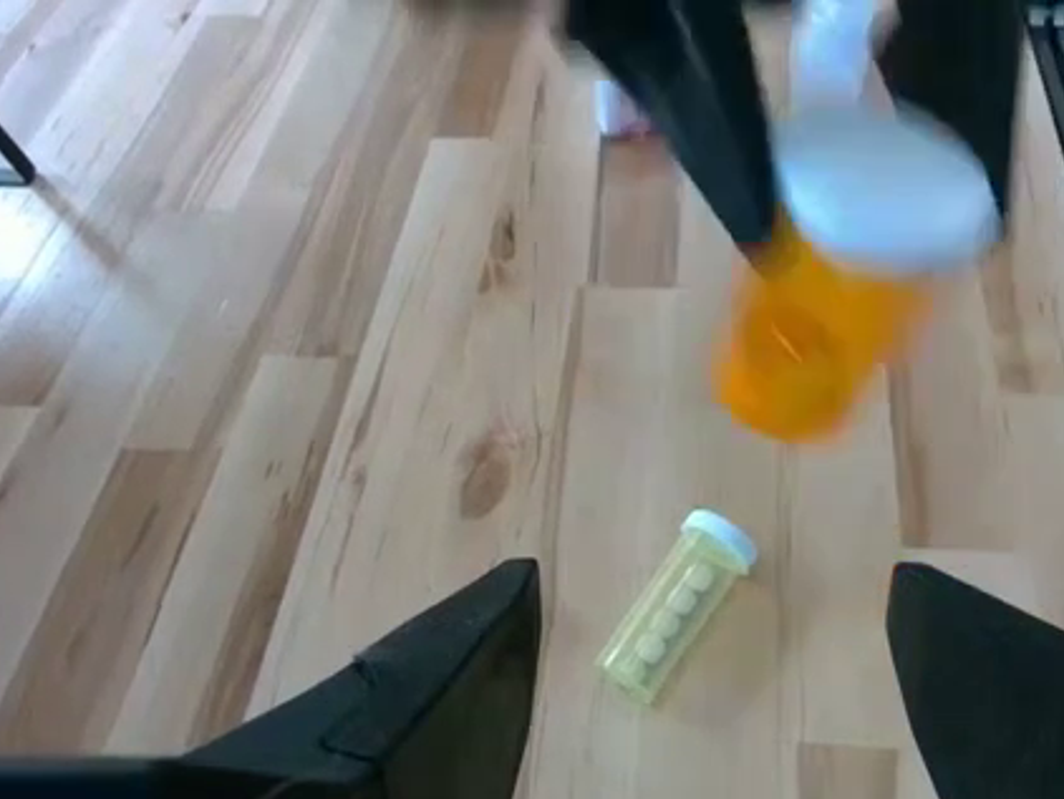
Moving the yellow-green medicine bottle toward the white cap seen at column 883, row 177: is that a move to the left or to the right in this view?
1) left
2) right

2

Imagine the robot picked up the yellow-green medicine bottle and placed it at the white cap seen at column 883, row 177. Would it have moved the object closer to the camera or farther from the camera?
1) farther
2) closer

2

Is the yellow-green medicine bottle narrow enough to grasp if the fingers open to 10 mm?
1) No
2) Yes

1

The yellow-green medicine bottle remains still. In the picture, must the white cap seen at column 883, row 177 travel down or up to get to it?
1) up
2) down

2

